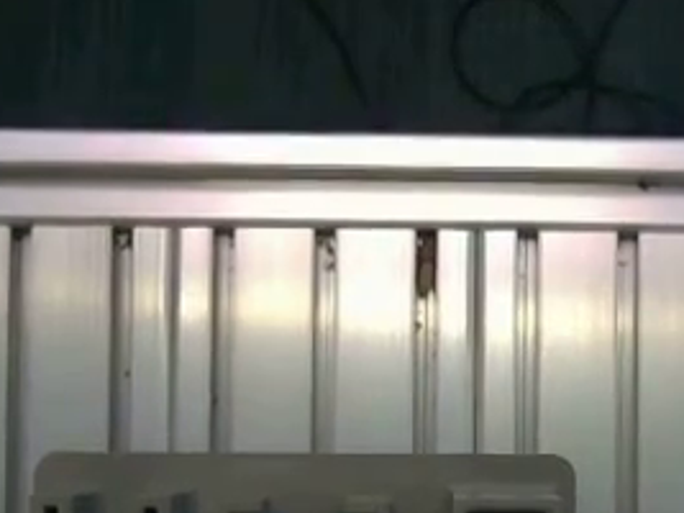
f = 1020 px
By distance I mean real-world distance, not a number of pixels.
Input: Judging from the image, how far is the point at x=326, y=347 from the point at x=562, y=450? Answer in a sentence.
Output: The distance from the point at x=326, y=347 to the point at x=562, y=450 is 10.2 centimetres.
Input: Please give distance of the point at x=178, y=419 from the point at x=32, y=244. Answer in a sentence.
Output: The straight-line distance between the point at x=178, y=419 and the point at x=32, y=244 is 9.1 centimetres.
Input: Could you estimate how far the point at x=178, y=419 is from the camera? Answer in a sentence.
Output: The point at x=178, y=419 is at a depth of 40.8 centimetres.
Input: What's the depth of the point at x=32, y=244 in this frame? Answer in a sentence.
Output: Measured from the camera, the point at x=32, y=244 is 42.7 centimetres away.
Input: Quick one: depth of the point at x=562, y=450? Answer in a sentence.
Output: The camera is separated from the point at x=562, y=450 by 38.7 centimetres.
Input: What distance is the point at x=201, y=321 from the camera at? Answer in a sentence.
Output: Relative to the camera, the point at x=201, y=321 sits at a depth of 41.3 centimetres.
